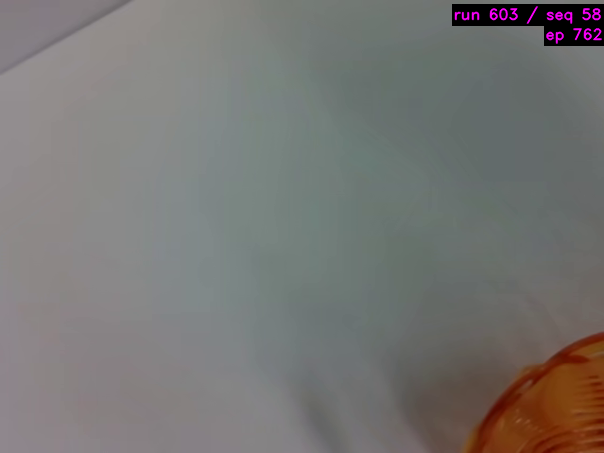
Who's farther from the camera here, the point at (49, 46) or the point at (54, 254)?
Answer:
point at (49, 46)
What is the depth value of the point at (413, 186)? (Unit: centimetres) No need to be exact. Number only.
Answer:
25
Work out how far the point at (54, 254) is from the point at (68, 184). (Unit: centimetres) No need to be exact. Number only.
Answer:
3
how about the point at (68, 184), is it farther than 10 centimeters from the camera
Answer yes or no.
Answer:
yes
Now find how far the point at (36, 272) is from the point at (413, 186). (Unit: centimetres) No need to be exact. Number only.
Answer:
16
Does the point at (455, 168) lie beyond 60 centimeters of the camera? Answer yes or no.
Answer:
no
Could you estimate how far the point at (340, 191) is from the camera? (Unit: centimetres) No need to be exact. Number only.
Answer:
25
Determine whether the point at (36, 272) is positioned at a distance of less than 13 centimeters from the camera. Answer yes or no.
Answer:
no
